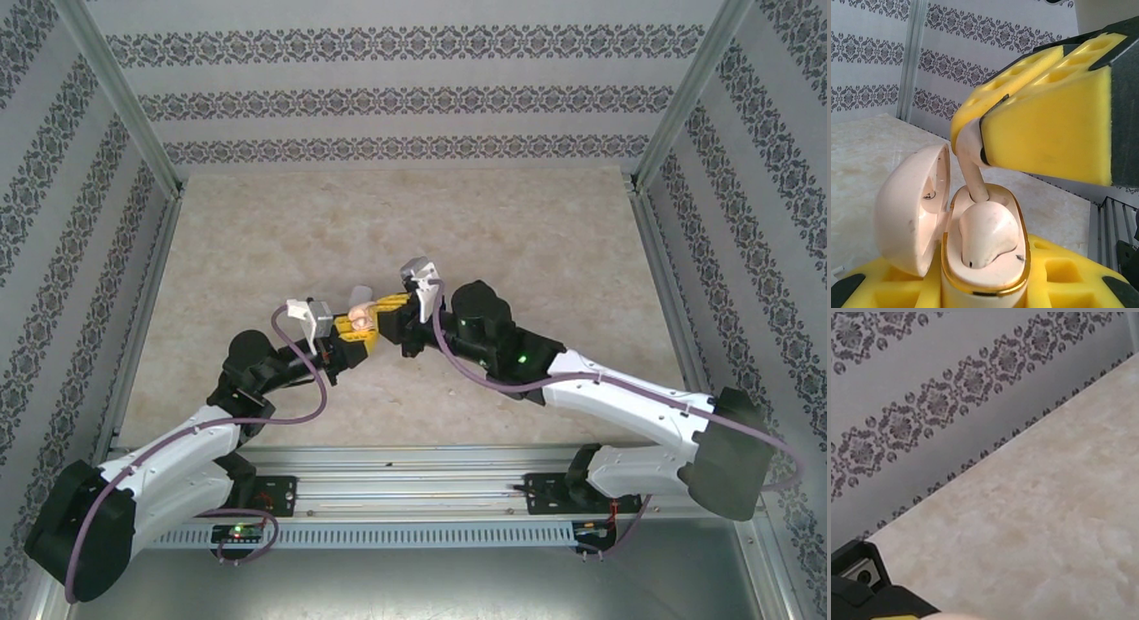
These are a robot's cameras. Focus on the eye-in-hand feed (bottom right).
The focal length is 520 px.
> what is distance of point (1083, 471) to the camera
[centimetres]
58.7
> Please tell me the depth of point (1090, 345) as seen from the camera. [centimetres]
80.7
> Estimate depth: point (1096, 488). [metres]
0.555
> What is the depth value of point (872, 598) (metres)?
0.157
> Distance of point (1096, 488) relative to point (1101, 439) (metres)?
0.091
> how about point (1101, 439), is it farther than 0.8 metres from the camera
no
